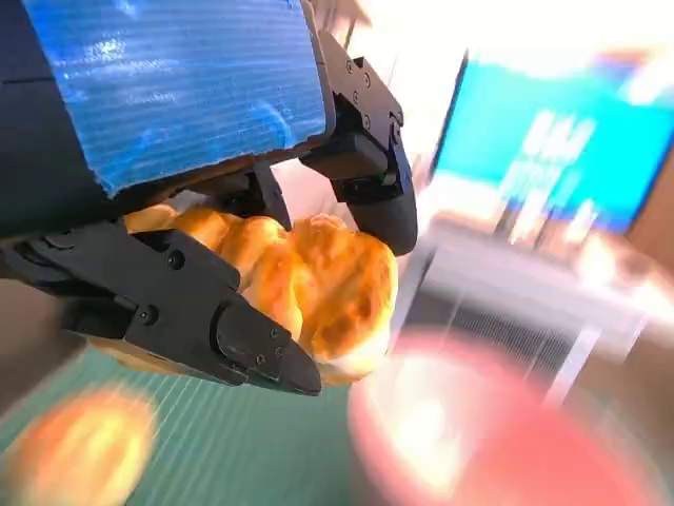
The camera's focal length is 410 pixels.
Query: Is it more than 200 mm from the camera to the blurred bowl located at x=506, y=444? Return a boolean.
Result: True
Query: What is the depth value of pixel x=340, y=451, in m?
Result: 0.329 m.
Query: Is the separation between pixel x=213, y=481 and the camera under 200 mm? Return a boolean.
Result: False
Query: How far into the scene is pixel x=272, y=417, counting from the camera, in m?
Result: 0.341 m.
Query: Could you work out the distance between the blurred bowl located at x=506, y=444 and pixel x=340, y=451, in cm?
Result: 13.1 cm.
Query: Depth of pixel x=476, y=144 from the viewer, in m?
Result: 1.143 m.
